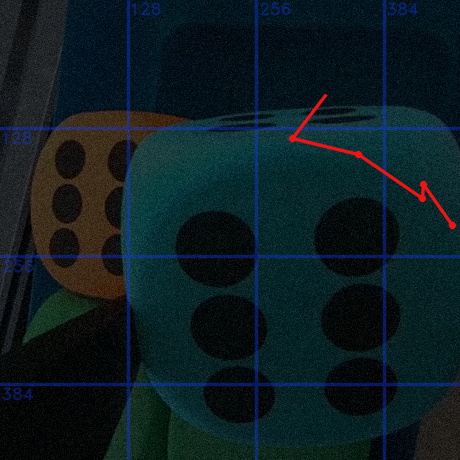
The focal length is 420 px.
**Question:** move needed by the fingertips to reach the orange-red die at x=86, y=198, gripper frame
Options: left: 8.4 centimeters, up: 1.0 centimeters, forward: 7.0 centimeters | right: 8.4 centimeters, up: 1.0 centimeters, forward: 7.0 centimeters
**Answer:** left: 8.4 centimeters, up: 1.0 centimeters, forward: 7.0 centimeters

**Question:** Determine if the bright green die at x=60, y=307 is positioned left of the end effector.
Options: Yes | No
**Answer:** Yes

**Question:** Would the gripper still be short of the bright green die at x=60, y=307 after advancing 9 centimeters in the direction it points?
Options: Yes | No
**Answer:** No

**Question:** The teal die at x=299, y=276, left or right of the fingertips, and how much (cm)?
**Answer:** Left: 0.2 centimeters

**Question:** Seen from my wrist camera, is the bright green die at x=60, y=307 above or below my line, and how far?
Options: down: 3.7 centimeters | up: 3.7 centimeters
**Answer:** down: 3.7 centimeters

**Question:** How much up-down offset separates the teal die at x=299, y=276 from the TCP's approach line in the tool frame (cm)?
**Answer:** Up: 1.7 centimeters

